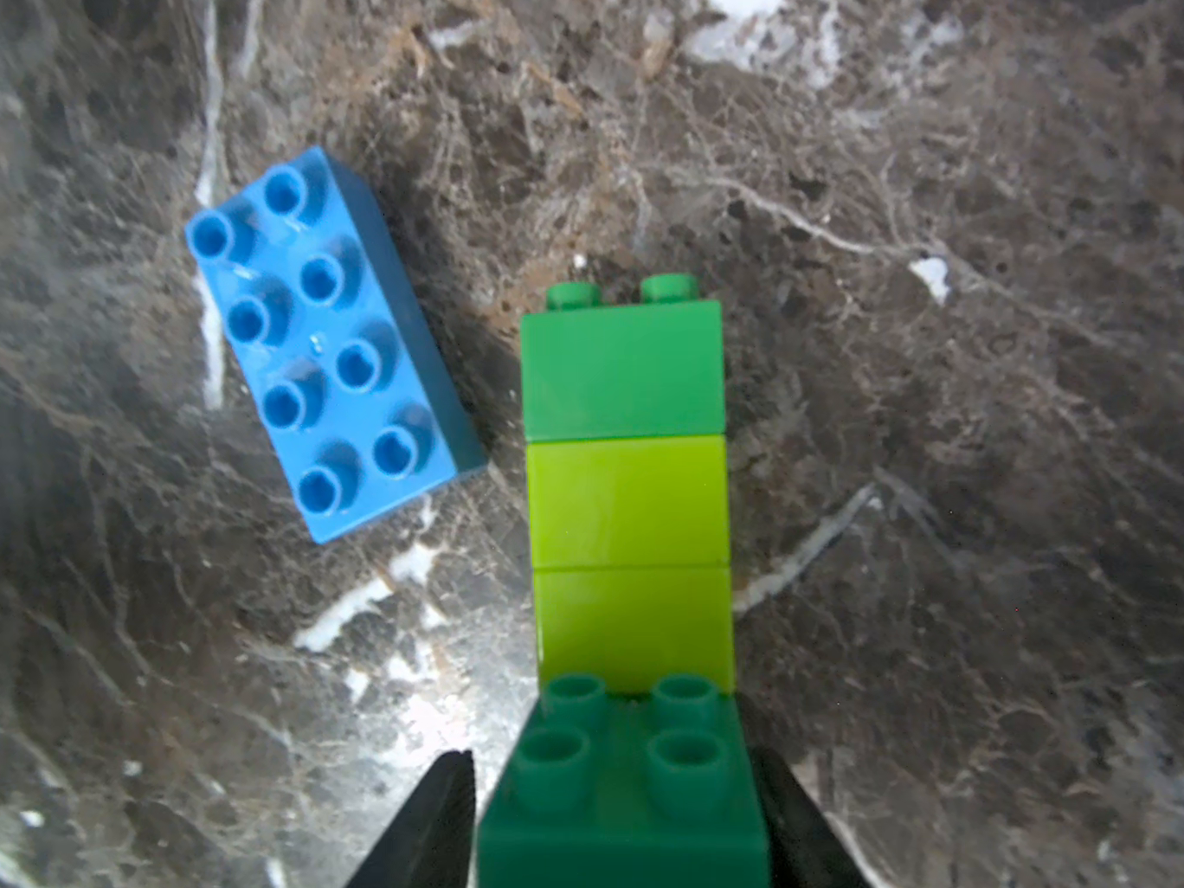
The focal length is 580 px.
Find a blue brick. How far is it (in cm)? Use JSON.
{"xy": [365, 421], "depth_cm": 11.0}
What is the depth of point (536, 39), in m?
0.12
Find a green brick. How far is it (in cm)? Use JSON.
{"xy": [625, 858], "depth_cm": 6.1}
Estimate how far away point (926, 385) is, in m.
0.12
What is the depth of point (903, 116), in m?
0.12
